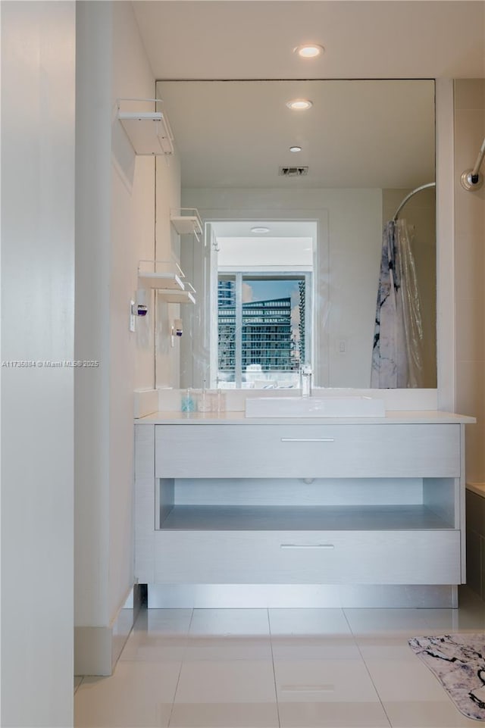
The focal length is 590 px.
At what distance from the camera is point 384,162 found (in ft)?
9.36

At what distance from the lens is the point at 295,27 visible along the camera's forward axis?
2355mm

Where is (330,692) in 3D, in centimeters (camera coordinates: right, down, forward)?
(27, 100, 180)

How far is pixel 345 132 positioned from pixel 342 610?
2.17 meters

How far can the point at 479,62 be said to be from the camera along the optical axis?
2637 millimetres

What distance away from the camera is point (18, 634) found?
2.87 feet

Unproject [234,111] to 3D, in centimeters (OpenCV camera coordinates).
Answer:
(-4, -120, 282)

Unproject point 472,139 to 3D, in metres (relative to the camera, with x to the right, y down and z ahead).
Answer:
(1.10, -1.07, 2.81)

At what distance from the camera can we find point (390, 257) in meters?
2.88

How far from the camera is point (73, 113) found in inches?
47.5

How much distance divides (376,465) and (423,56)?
179 centimetres

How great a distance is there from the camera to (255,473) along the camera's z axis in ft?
7.74

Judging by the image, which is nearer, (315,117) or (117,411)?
(117,411)

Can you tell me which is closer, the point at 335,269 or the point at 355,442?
the point at 355,442

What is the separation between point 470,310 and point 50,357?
2284 millimetres

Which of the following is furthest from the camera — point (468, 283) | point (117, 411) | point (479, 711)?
point (468, 283)

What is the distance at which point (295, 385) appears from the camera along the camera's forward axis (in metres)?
2.82

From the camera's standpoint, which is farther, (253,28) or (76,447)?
(253,28)

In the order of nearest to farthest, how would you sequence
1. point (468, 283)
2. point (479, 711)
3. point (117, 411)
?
point (479, 711) < point (117, 411) < point (468, 283)

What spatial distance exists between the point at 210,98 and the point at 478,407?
1.95m

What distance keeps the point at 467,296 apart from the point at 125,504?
1828mm

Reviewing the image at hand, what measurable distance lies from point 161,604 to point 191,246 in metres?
1.62

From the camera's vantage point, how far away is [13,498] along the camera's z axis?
0.86 meters
